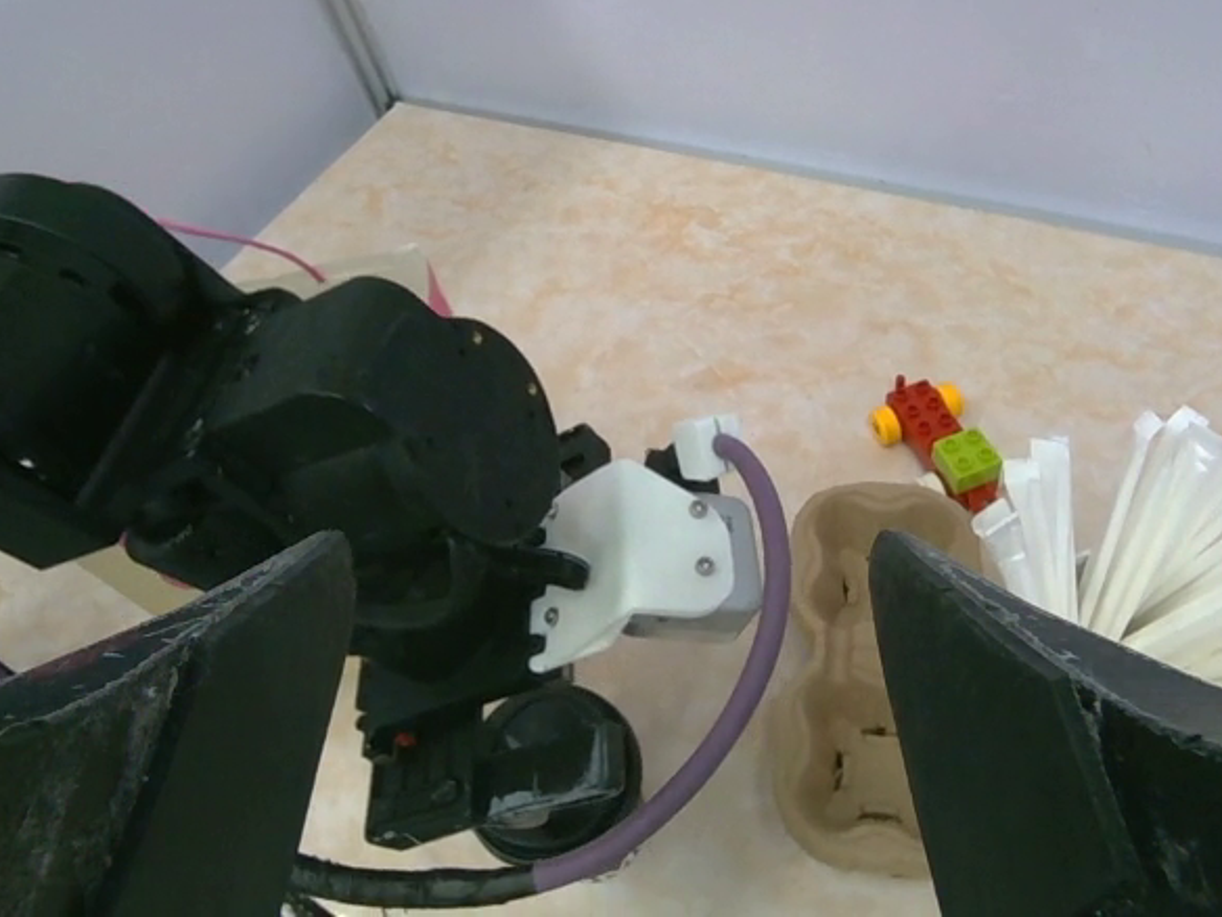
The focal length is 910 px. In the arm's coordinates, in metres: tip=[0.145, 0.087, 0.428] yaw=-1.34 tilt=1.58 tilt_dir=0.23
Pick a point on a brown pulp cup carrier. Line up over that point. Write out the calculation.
Brown pulp cup carrier: at (833, 733)
Where the gripper would land: (693, 772)
Error right in the picture ≈ 0.048 m
Error up in the picture ≈ 0.113 m
Picture right, in the arm's axes = (cos(yaw), sin(yaw)) = (cos(-1.34), sin(-1.34)) = (0.229, -0.973)
Picture up, in the arm's axes = (-sin(yaw), cos(yaw)) = (0.973, 0.229)
Move = error right × picture right + error up × picture up = 0.048 × (0.229, -0.973) + 0.113 × (0.973, 0.229) = (0.121, -0.021) m
New position = tip + move = (0.145, 0.087) + (0.121, -0.021) = (0.266, 0.066) m
Length of the move = √(0.121² + (-0.021)²) = 0.123 m
Lined up already (within 0.02 m)? 0.123 ≥ 0.02, so no
